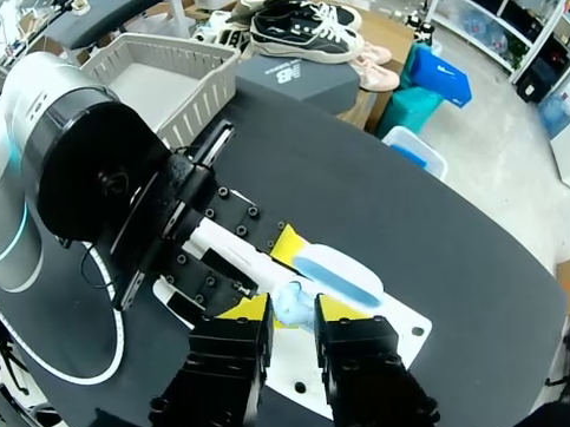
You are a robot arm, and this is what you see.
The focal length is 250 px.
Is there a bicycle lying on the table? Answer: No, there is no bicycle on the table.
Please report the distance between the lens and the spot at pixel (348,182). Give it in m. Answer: ~0.309 metres.
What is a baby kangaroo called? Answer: A joey
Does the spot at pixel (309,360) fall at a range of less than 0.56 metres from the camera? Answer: Yes.
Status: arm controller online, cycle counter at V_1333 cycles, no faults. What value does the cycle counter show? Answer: The cycle counter shows V_1333 cycles.
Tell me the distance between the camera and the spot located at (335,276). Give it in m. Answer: ~0.106 metres.
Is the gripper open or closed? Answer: Mostly closed, with a small gap
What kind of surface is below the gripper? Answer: It is a dark grey or black tabletop.
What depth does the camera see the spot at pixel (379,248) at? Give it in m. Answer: ~0.280 metres.
